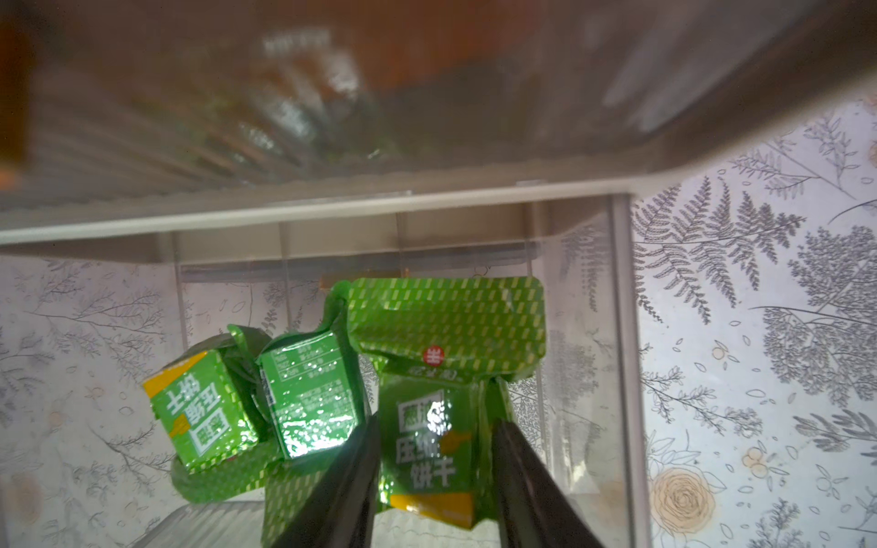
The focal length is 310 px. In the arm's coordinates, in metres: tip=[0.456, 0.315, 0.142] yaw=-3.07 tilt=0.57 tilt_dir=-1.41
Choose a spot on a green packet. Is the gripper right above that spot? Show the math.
Green packet: pixel (428, 464)
Going straight down, the gripper lands at: (434, 444)
Error right in the image ~ -0.002 m
Error up in the image ~ -0.004 m
Image right, in the arm's axes = (cos(yaw), sin(yaw)) = (cos(-3.07), sin(-3.07)) = (-0.997, -0.072)
Image up, in the arm's axes = (-sin(yaw), cos(yaw)) = (0.072, -0.997)
Move = error right * image right + error up * image up = -0.002 * (-0.997, -0.072) + (-0.004) * (0.072, -0.997) = (0.002, 0.004) m
New position = tip + move = (0.456, 0.315) + (0.002, 0.004) = (0.458, 0.319) m
Length of the move = sqrt(0.002**2 + 0.004**2) = 0.004 m
Lined up (within 0.02 m)? 0.004 < 0.02, so yes
